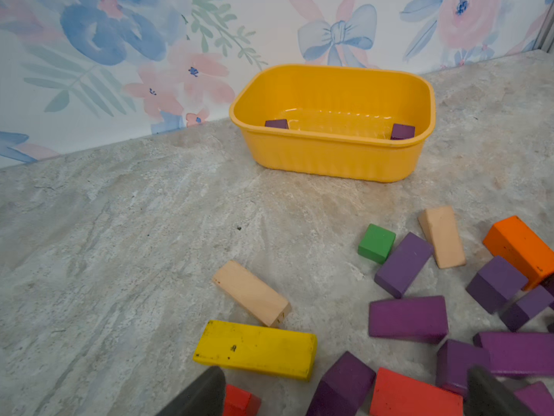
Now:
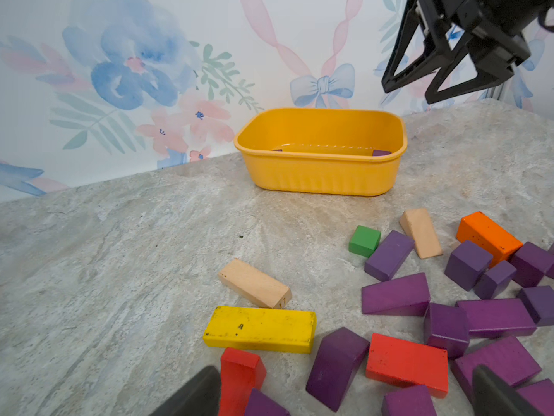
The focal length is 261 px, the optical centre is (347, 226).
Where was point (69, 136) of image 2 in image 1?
[49, 97]
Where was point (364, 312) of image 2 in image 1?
[371, 334]
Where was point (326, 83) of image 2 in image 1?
[341, 31]
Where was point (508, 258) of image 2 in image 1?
[545, 283]
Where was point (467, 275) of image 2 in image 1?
[493, 299]
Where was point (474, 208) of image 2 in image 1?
[508, 205]
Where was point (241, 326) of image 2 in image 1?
[234, 347]
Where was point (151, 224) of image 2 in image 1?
[143, 207]
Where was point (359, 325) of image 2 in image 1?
[364, 350]
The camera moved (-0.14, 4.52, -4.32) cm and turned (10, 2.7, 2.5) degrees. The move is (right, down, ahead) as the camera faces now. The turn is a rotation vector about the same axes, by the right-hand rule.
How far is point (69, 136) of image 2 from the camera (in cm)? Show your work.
Same point in image 1: (49, 97)
Lens distortion: small, but non-square pixels can throw off triangulation
Depth ≈ 39.5 cm
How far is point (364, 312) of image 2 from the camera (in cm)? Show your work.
Same point in image 1: (371, 334)
Lens distortion: small, but non-square pixels can throw off triangulation
Depth ≈ 24.3 cm
